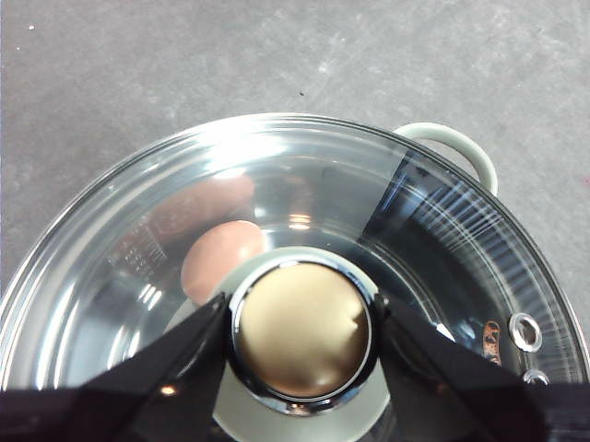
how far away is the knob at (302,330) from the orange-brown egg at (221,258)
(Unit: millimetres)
Roughly 117mm.
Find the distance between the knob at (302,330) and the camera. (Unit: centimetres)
Depth: 11.2cm.
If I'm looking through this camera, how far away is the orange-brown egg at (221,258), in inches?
Its depth is about 8.7in.
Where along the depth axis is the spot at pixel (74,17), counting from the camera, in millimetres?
About 432mm.
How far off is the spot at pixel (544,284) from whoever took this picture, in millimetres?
I'd estimate 196mm.
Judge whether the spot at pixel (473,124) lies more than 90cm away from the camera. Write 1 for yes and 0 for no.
0
